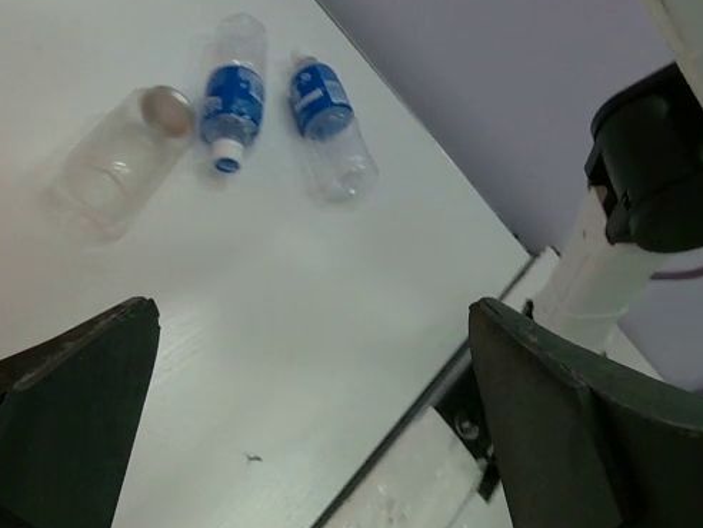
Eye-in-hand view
For this image, determine the depth of point (599, 252). A rough figure will do. Reply in plain English.
About 15 in from the camera.
How far is point (523, 351) to point (106, 379)? A rough figure will do. Reply in plain English.
That's roughly 3 in.
Point (106, 379) is less than 3 in from camera, true? Return a boolean.
False
How far is point (252, 291) from where the picture was taken? A rough figure will do. Reply in plain English.
About 21 in.
How far is point (599, 252) away from point (252, 291)? A rough figure will do. Reply in plain English.
roughly 12 in
Point (90, 279) closer than 30 in to the lens? Return a boolean.
True
